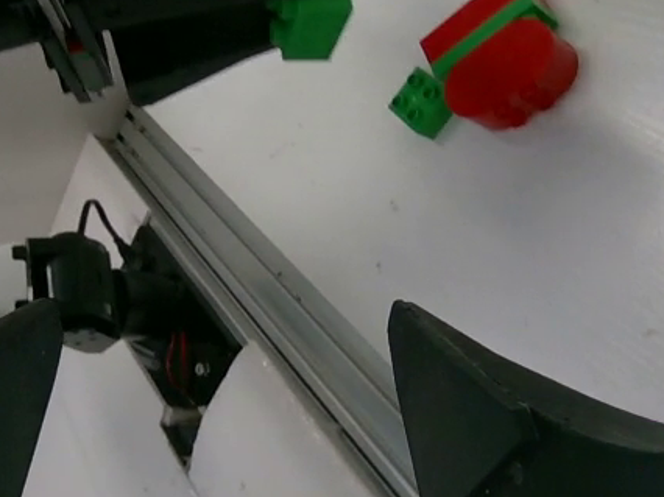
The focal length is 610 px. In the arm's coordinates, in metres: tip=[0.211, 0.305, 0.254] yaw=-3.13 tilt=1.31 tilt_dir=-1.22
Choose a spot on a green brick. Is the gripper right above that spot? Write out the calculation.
Green brick: at (310, 22)
Spot straight below the gripper: (611, 363)
Offset right in the image ≈ -0.011 m
Offset up in the image ≈ 0.108 m
Image right, in the arm's axes = (cos(yaw), sin(yaw)) = (cos(-3.13), sin(-3.13)) = (-1.000, -0.012)
Image up, in the arm's axes = (-sin(yaw), cos(yaw)) = (0.012, -1.000)
Move = offset right × image right + offset up × image up = -0.011 × (-1.000, -0.012) + 0.108 × (0.012, -1.000) = (0.012, -0.108) m
Target = tip + move = (0.211, 0.305) + (0.012, -0.108) = (0.223, 0.197) m
Length of the move = √(0.012² + (-0.108)²) = 0.109 m
Lined up (within 0.02 m)? 0.109 ≥ 0.02, so no
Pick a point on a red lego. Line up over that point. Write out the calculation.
Red lego: at (524, 69)
Spot straight below the gripper: (611, 363)
Offset right in the image ≈ -0.006 m
Offset up in the image ≈ 0.148 m
Image right, in the arm's axes = (cos(yaw), sin(yaw)) = (cos(-3.13), sin(-3.13)) = (-1.000, -0.012)
Image up, in the arm's axes = (-sin(yaw), cos(yaw)) = (0.012, -1.000)
Move = offset right × image right + offset up × image up = -0.006 × (-1.000, -0.012) + 0.148 × (0.012, -1.000) = (0.008, -0.148) m
Target = tip + move = (0.211, 0.305) + (0.008, -0.148) = (0.219, 0.157) m
Length of the move = √(0.008² + (-0.148)²) = 0.148 m
Lined up to begin with (within 0.02 m)? 0.148 ≥ 0.02, so no
